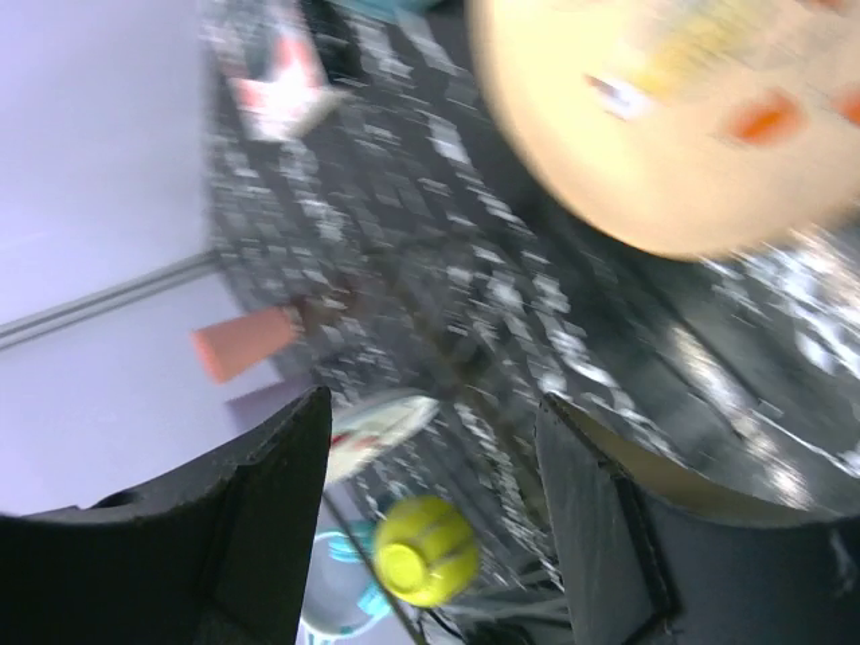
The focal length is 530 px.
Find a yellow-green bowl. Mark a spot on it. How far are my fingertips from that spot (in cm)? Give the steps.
Where the fingertips would meet: at (428, 397), depth ≈ 14.9 cm
Yellow-green bowl: at (425, 544), depth ≈ 50.1 cm
Ahead = object depth − fingertip depth = 50.1 − 14.9 = 35.2 cm
Right of the fingertips ≈ -0.8 cm
Down from the fingertips ≈ 18.7 cm
Straight-line distance = √(ahead² + right² + down²) = √(35.2² + (-0.8)² + 18.7²) = 39.9 cm
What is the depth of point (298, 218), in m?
0.62
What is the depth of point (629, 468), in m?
0.09
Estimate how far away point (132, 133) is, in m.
0.65
